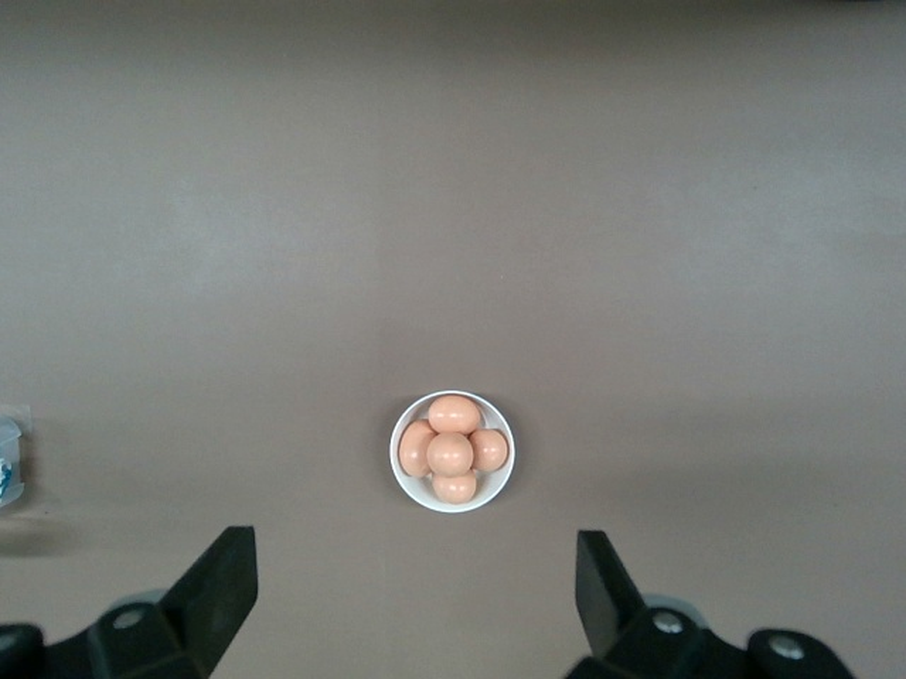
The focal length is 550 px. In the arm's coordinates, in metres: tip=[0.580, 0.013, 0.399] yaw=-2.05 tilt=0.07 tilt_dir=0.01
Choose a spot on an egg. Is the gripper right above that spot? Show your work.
Egg: at (450, 453)
Spot straight below the gripper: (456, 379)
Offset right in the picture ≈ -0.004 m
Offset up in the picture ≈ -0.061 m
Picture right, in the arm's axes = (cos(yaw), sin(yaw)) = (cos(-2.05), sin(-2.05)) = (-0.461, -0.887)
Picture up, in the arm's axes = (-sin(yaw), cos(yaw)) = (0.887, -0.461)
Move = offset right × picture right + offset up × picture up = -0.004 × (-0.461, -0.887) + (-0.061) × (0.887, -0.461) = (-0.052, 0.032) m
Goal = tip + move = (0.580, 0.013) + (-0.052, 0.032) = (0.528, 0.045) m
Distance to move = √((-0.052)² + 0.032²) = 0.061 m
Lined up (within 0.02 m)? 0.061 ≥ 0.02, so no
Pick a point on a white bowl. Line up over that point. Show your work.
White bowl: at (491, 481)
Spot straight below the gripper: (456, 379)
Offset right in the picture ≈ 0.035 m
Offset up in the picture ≈ -0.097 m
Picture right, in the arm's axes = (cos(yaw), sin(yaw)) = (cos(-2.05), sin(-2.05)) = (-0.461, -0.887)
Picture up, in the arm's axes = (-sin(yaw), cos(yaw)) = (0.887, -0.461)
Move = offset right × picture right + offset up × picture up = 0.035 × (-0.461, -0.887) + (-0.097) × (0.887, -0.461) = (-0.102, 0.014) m
Goal = tip + move = (0.580, 0.013) + (-0.102, 0.014) = (0.478, 0.027) m
Distance to move = √((-0.102)² + 0.014²) = 0.103 m
Lined up already (within 0.02 m)? 0.103 ≥ 0.02, so no
